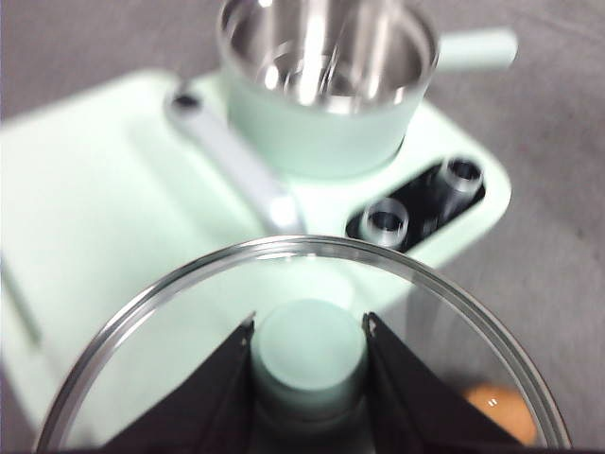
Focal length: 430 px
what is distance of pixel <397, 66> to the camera 0.352 m.
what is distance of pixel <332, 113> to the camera 0.271 m.
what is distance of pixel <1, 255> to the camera 0.260 m.
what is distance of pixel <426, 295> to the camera 0.183 m.
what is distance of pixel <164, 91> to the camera 0.332 m.
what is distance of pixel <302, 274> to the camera 0.200 m.
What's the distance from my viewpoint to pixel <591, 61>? 0.540 m.
